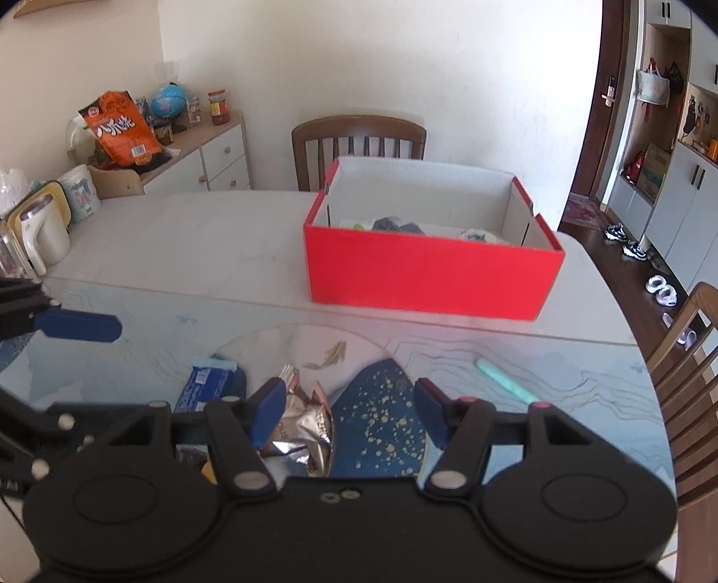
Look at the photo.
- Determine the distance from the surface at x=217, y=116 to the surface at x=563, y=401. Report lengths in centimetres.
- 130.2cm
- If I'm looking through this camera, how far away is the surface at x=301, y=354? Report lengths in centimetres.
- 34.8cm
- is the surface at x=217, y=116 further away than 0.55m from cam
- yes
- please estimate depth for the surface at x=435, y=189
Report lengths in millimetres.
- 483mm
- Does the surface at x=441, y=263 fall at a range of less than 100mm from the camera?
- no
